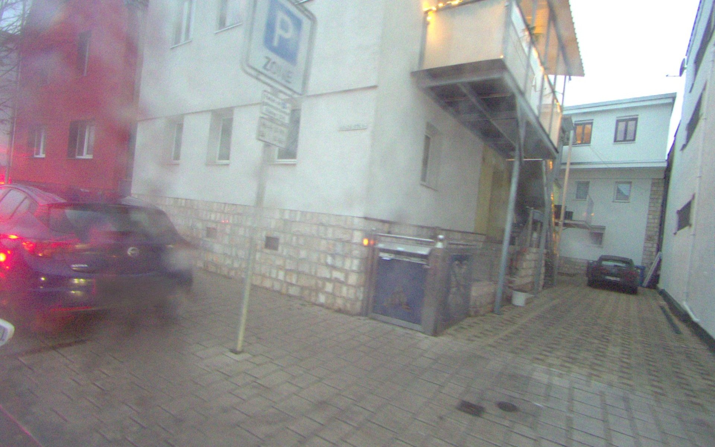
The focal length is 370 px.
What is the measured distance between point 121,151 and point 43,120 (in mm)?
5547

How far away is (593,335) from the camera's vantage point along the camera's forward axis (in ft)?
21.5

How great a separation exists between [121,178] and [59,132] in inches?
166

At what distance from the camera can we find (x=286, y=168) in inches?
149

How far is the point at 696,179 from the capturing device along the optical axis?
1081 centimetres

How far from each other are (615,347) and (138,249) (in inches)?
276

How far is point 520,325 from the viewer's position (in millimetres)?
6702

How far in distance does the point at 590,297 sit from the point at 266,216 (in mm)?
11332

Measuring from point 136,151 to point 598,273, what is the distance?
17760mm

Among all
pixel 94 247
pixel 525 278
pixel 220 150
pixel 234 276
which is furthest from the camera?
pixel 525 278

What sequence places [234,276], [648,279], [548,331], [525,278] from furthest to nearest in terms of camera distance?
[648,279] > [525,278] > [234,276] > [548,331]

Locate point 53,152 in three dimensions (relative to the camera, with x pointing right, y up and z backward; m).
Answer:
(-10.66, 2.72, -12.81)

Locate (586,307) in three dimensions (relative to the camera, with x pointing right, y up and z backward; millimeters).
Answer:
(6378, -1981, -10297)

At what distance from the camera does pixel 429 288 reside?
5173mm

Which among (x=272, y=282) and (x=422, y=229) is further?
(x=422, y=229)

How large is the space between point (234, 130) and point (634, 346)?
327 inches

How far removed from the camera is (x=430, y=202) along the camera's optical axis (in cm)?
742

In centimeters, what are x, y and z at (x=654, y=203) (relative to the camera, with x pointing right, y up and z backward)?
(1602, 155, -1991)

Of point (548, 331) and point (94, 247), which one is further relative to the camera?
point (548, 331)

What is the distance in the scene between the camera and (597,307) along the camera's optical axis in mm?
10329

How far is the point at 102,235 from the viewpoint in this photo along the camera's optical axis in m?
3.63

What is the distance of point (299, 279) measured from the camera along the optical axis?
6.31m

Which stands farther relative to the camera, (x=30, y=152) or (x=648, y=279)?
(x=648, y=279)
